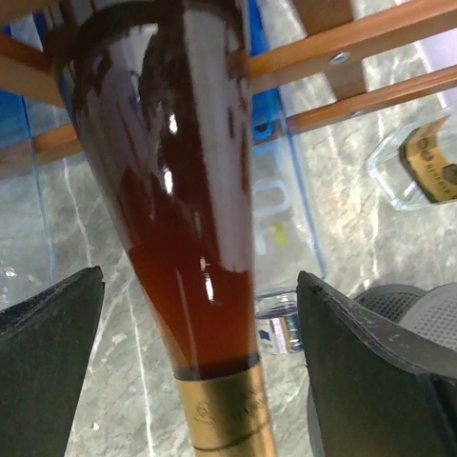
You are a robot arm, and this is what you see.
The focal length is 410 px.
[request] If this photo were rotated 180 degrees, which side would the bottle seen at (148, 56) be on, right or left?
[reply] right
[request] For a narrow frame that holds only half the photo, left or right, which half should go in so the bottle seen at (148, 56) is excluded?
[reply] right
